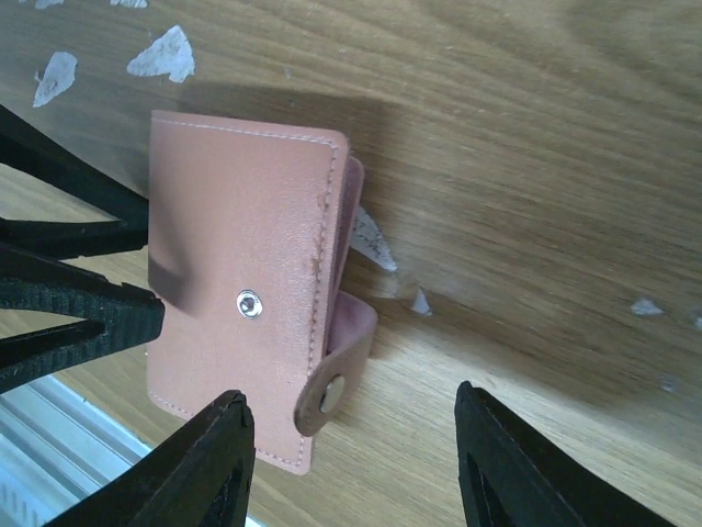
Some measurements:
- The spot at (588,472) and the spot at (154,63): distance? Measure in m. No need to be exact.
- 0.18 meters
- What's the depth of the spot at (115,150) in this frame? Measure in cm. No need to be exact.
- 17 centimeters
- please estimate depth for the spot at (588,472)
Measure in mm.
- 57 millimeters
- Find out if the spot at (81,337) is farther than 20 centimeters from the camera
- no
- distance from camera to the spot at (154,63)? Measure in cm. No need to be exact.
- 16 centimeters
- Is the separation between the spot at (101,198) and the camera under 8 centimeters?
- no
